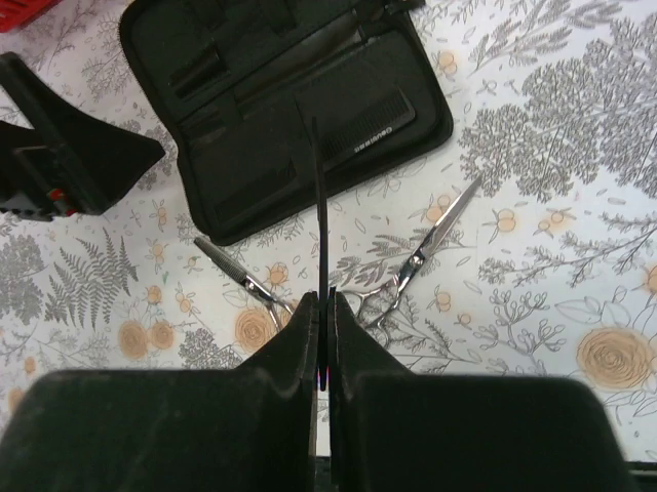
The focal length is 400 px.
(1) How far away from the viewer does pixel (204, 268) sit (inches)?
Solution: 14.3in.
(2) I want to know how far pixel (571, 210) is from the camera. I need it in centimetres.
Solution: 25.1cm.
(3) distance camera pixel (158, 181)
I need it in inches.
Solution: 15.0in.
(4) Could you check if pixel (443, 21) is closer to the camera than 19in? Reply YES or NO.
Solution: YES.
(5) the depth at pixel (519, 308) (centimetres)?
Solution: 26.5cm.
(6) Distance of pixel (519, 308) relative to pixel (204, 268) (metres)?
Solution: 0.259m.
